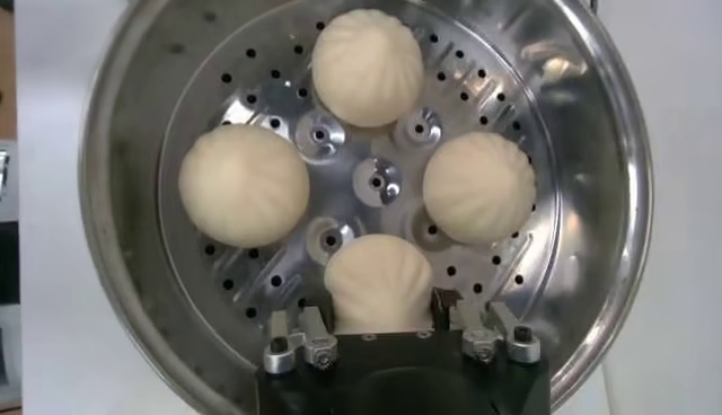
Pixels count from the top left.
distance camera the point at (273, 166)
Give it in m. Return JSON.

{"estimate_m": 0.20}

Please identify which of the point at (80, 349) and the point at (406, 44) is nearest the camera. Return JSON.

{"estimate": "point at (406, 44)"}

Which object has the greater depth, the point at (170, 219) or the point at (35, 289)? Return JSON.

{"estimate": "point at (35, 289)"}

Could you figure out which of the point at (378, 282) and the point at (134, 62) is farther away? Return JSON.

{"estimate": "point at (378, 282)"}

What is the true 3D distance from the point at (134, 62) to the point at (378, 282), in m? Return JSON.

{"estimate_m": 0.17}

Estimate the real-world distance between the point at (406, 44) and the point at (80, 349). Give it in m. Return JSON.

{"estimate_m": 0.39}

